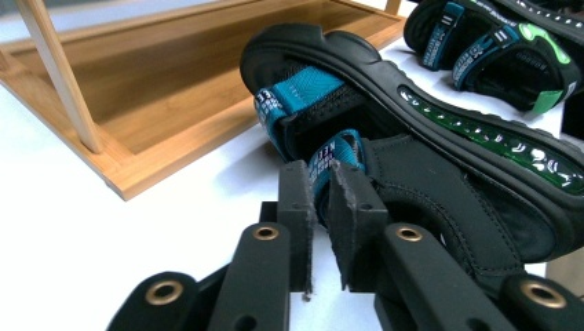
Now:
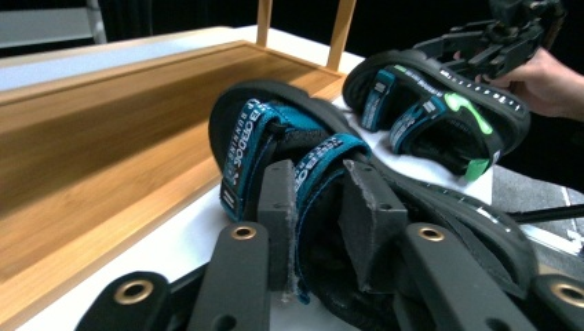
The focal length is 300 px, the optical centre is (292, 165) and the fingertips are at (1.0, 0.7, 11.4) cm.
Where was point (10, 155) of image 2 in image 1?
[111, 74]
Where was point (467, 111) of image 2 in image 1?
[543, 40]
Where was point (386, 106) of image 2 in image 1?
[451, 41]
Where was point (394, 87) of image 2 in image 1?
[463, 18]
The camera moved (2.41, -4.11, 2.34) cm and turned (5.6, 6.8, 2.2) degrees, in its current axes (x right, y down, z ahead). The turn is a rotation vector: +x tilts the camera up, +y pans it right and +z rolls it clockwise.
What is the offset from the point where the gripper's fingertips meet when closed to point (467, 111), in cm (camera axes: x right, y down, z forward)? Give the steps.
Match in image 1: (543, 40)
Lens distortion: small
With the camera's turn undone = (543, 40) rotated by (-5.6, -6.8, -2.2) degrees = (477, 74)
Disparity in y = 74 − 111 = -37 px
Pixels from centre = 74 − 165 = -91 px
Depth = (focal length × move down − pixels from centre × move ahead) ÷ disparity = (300 × (-4.11) − (-91) × 2.34) ÷ (-37) = (-1233 − (-212.94)) ÷ (-37) = -1020.06 ÷ (-37) = 27.6 cm
Right of the camera ≈ 16.3 cm
Down from the camera ≈ -5.1 cm
From the fingertips = (right, down, depth) − fingertips = (16.3, -5.1, 27.6) − (1.0, 0.7, 11.4) = (15.3, -5.8, 16.2) cm
Between the fingers? no
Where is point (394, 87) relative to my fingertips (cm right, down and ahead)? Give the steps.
Match in image 1: (463, 18)
Lens distortion: small
With the camera's turn undone = (463, 18) rotated by (-5.6, -6.8, -2.2) degrees = (408, 55)
Disparity in y = 55 − 87 = -32 px
Pixels from centre = 55 − 165 = -110 px
Depth = (focal length × move down − pixels from centre × move ahead) ÷ disparity = (300 × (-4.11) − (-110) × 2.34) ÷ (-32) = (-1233 − (-257.4)) ÷ (-32) = -975.6 ÷ (-32) = 30.5 cm
Right of the camera = (x − centre x) × depth ÷ focal length = (394 − 292) × 30.5 ÷ 300 = 10.4 cm
Down from the camera = (y − centre y) × depth ÷ focal length = (87 − 165) × 30.5 ÷ 300 = -7.9 cm
From the fingertips = (right, down, depth) − fingertips = (10.4, -7.9, 30.5) − (1.0, 0.7, 11.4) = (9.4, -8.6, 19.1) cm
Between the fingers? no
